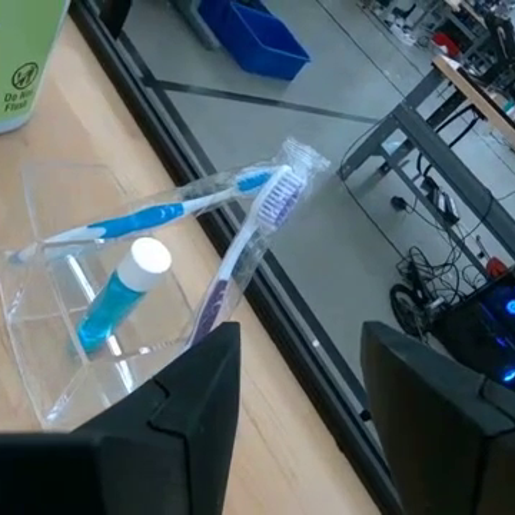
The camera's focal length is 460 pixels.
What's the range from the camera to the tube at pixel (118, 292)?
25.0 cm

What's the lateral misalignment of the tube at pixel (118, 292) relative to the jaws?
8.5 cm to the left

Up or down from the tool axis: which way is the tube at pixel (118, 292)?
down

